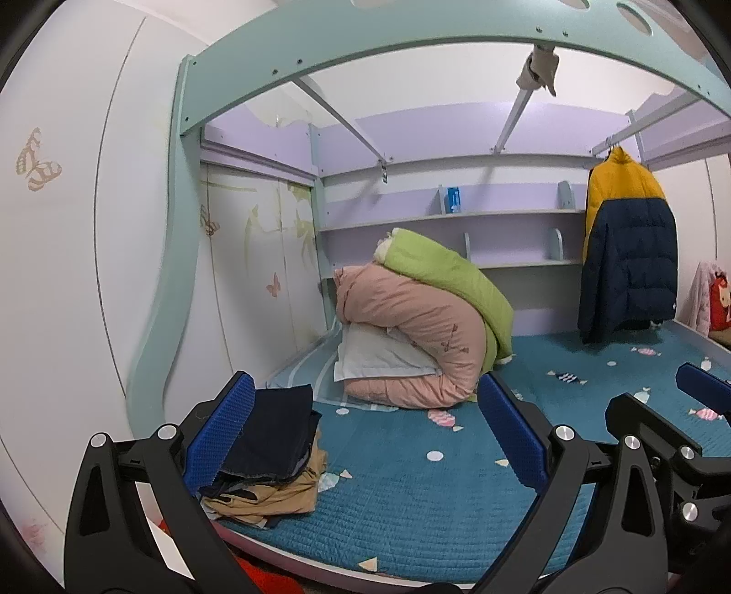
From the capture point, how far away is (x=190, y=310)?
0.69m

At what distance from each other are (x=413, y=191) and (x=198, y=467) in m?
1.40

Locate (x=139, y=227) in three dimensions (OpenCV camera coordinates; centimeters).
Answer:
(-56.0, -16.9, 51.4)

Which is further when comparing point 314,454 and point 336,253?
point 336,253

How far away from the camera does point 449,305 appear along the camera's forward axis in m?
0.84

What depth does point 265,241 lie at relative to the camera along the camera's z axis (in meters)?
1.04

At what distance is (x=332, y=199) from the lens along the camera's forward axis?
1.46 m

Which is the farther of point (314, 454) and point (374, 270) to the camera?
point (374, 270)

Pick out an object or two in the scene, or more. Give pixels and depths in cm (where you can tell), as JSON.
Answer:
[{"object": "teal candy-print mattress", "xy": [411, 498], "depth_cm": 48.9}, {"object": "green quilt", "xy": [448, 278], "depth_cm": 92.1}, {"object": "white pillow", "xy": [378, 357], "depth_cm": 89.1}, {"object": "small blue box", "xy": [452, 199], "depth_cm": 120.1}, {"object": "mint bed frame arch", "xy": [411, 41]}, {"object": "rolled pink quilt", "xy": [411, 329], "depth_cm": 87.0}]

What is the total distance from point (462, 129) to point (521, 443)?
145.3 centimetres

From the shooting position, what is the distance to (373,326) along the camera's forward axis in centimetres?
95.7

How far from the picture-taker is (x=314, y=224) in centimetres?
142.7

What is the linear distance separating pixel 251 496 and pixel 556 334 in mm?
1470

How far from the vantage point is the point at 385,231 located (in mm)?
1374

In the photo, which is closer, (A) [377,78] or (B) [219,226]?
(B) [219,226]

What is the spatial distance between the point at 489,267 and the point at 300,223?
35.60 inches

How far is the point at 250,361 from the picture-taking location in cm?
92.4

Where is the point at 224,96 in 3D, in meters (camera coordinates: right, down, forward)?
(-0.348, -0.490, 0.498)
